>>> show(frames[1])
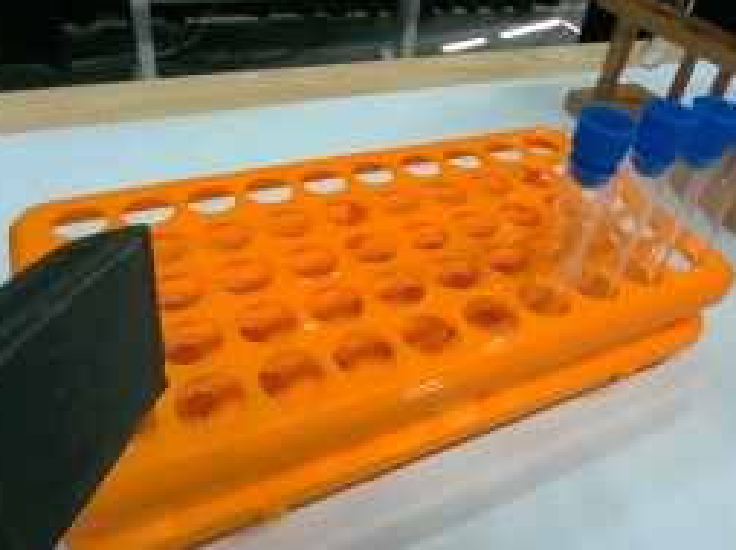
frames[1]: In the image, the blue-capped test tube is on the right.
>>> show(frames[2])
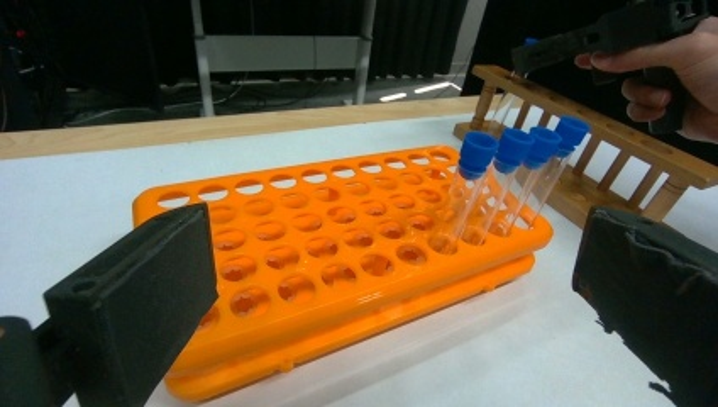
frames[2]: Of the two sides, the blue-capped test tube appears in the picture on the right.
